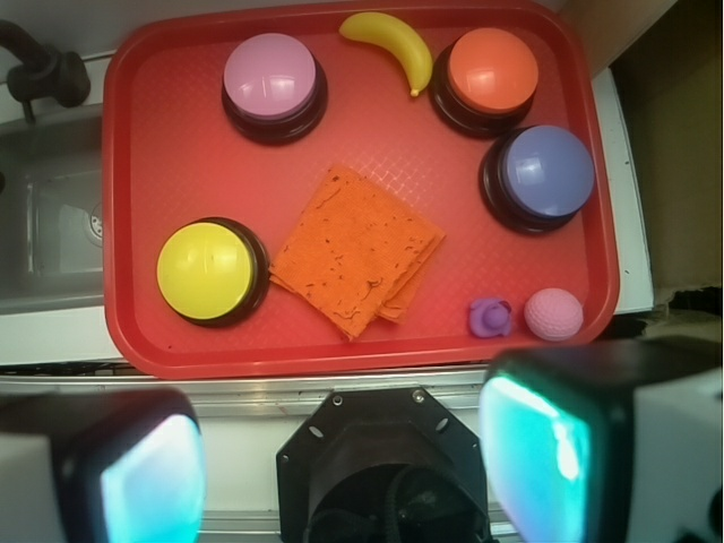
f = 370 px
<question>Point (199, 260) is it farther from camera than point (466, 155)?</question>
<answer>No</answer>
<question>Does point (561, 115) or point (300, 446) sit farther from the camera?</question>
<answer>point (561, 115)</answer>
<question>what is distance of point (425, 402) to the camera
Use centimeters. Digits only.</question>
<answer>27.3</answer>
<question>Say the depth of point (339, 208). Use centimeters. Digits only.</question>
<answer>29.1</answer>
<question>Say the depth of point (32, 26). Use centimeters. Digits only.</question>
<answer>27.6</answer>
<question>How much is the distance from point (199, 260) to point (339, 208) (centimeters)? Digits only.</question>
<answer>11.2</answer>
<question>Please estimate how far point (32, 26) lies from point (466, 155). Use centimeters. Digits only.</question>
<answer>38.6</answer>
